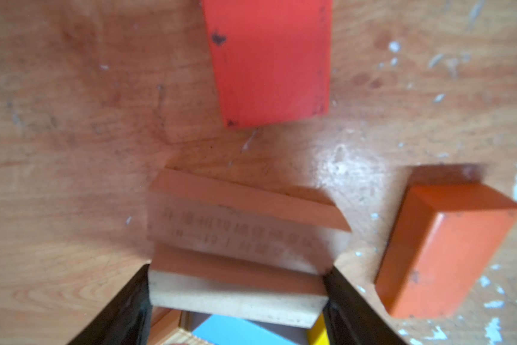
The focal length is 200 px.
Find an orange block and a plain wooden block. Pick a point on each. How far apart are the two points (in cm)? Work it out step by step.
Orange block: at (455, 222), depth ~ 6.9 cm
Plain wooden block: at (196, 282), depth ~ 7.5 cm
Difference across the image ~ 9.3 cm
Depth difference = 7.5 - 6.9 = 0.6 cm
Total distance = sqrt(difference across the image**2 + depth difference**2) = sqrt(9.3**2 + 0.6**2) = 9.3 cm
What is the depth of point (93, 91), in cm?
6.9
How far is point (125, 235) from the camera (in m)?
0.098
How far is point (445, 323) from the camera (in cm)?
11.9
